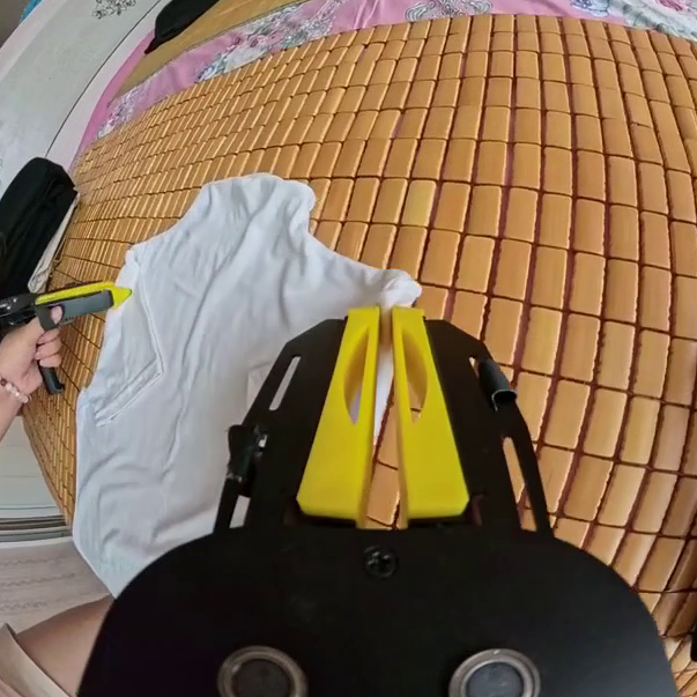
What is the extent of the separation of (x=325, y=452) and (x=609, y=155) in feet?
0.897

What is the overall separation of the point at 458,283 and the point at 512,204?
2.83 inches

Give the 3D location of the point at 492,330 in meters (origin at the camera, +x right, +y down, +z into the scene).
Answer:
(0.092, -0.010, 0.193)

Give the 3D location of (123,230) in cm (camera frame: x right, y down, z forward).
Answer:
(-38.2, -18.1, 44.7)

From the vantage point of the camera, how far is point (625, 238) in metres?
0.157

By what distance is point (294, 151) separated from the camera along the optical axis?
0.955ft

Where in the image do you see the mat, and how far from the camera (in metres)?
[577,205], 0.173 metres

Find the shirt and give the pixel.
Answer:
(207, 320)

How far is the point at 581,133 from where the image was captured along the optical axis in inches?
6.73

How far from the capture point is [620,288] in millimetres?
158

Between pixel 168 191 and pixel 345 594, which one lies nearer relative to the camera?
pixel 345 594

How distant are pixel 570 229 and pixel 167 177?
52.9cm

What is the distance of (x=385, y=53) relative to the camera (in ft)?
0.869

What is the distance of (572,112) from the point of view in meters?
0.175

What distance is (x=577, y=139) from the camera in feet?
0.567

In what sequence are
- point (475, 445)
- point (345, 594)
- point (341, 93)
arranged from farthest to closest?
point (341, 93)
point (475, 445)
point (345, 594)

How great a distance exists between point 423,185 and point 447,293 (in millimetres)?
91

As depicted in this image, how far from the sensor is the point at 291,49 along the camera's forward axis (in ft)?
1.129
